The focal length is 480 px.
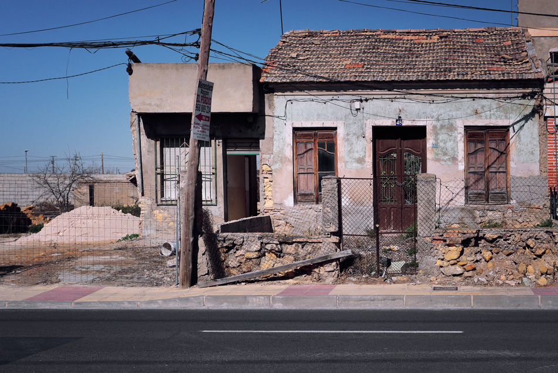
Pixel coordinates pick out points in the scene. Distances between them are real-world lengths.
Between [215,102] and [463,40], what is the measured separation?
8333 mm

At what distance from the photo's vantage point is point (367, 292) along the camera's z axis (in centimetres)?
872

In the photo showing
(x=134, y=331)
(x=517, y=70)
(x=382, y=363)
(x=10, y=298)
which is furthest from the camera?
(x=517, y=70)

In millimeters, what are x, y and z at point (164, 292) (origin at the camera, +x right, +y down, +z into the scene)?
(-2196, 2038, 9242)

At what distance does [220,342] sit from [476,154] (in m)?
11.2

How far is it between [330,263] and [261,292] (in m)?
1.70

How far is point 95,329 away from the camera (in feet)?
22.4

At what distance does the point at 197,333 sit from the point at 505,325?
4262 millimetres

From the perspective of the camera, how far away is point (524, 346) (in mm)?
5676

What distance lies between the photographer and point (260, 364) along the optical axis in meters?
5.16

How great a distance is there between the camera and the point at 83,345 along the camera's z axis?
5.97m

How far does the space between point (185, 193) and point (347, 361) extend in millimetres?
5428

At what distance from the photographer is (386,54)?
50.1 feet

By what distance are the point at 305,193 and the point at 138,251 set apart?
5.23 metres

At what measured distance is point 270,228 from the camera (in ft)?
48.2

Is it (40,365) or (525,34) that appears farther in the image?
(525,34)

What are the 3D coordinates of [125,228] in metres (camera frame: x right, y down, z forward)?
(-5.66, 1.56, 17.81)

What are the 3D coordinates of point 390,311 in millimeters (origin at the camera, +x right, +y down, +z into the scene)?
(1827, 2048, 7895)

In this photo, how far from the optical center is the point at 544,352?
5.41 m

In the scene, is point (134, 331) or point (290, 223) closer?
point (134, 331)

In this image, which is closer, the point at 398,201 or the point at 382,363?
the point at 382,363

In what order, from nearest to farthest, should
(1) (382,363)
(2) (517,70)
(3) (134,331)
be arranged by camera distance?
(1) (382,363)
(3) (134,331)
(2) (517,70)

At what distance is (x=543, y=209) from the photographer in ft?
46.0
